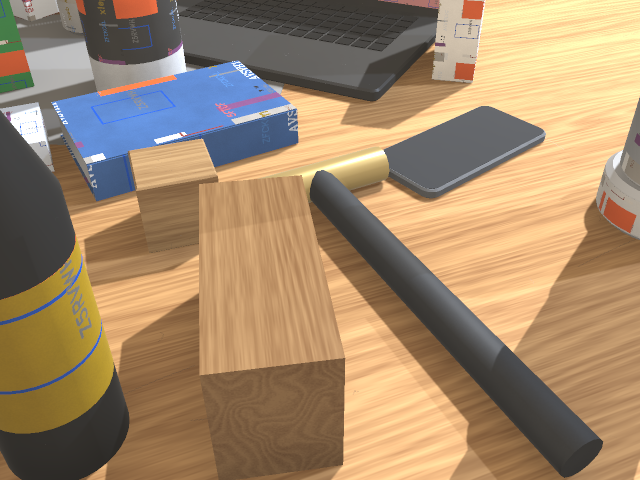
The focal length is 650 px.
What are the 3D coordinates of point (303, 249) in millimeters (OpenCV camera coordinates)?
(-8, 5, 322)

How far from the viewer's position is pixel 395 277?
15.31 inches

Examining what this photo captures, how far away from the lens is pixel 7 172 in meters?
0.224

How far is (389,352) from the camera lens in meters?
0.367

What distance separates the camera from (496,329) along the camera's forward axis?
0.381 metres

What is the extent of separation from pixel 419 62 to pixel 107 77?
1.036ft

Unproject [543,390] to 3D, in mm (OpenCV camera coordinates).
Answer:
(107, 72, 313)

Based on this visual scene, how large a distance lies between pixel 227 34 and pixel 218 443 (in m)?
0.543

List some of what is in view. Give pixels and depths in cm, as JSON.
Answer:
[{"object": "cube", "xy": [171, 191], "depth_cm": 41.6}, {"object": "block", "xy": [267, 332], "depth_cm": 27.7}]

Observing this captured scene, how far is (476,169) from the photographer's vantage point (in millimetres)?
506

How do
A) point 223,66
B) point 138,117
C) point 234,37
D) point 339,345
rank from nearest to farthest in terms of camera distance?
1. point 339,345
2. point 138,117
3. point 223,66
4. point 234,37

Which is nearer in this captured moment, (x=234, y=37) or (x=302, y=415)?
(x=302, y=415)

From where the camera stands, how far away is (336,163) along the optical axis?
1.572 feet

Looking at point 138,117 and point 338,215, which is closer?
point 338,215

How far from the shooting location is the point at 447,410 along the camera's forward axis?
335 millimetres

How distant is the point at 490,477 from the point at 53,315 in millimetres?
207

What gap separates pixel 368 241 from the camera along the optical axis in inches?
16.25

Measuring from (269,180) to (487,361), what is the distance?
15.4cm
